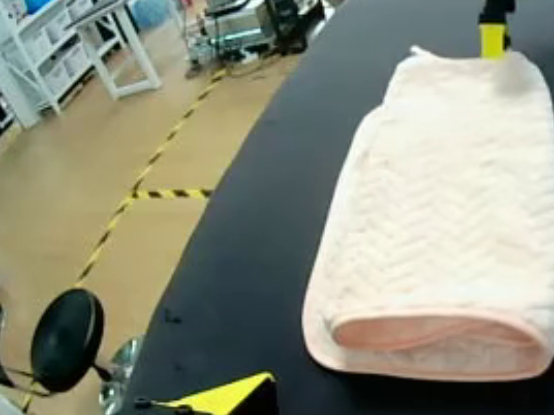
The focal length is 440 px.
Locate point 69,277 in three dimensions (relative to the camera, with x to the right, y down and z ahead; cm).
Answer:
(-98.9, 29.9, 185.3)

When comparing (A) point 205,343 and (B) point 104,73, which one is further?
(B) point 104,73

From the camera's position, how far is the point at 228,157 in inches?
75.28

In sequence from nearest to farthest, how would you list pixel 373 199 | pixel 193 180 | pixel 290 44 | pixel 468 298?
pixel 468 298 < pixel 373 199 < pixel 193 180 < pixel 290 44

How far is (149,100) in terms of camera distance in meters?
2.750

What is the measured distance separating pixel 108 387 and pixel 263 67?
1.807m

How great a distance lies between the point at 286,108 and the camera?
57.6cm

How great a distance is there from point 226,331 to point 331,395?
0.378 ft

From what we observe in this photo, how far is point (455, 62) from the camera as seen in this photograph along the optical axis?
445mm

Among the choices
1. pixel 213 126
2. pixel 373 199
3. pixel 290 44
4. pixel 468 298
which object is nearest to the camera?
pixel 468 298

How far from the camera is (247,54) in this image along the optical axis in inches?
98.86

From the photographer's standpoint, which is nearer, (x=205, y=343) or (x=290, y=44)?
(x=205, y=343)

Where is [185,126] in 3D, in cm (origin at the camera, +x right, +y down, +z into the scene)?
(-50.5, -41.4, 227.4)

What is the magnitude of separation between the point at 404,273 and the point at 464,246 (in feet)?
0.157

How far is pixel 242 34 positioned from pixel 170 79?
660 mm

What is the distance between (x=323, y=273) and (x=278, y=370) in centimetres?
8.9

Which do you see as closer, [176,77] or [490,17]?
[490,17]

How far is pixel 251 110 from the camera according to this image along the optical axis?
83.35 inches

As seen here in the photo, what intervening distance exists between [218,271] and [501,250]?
260mm

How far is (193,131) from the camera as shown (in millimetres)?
2206

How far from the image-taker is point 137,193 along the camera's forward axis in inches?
80.38

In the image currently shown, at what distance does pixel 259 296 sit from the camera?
1.244ft

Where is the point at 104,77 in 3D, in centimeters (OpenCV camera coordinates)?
(-129.2, -88.6, 287.5)
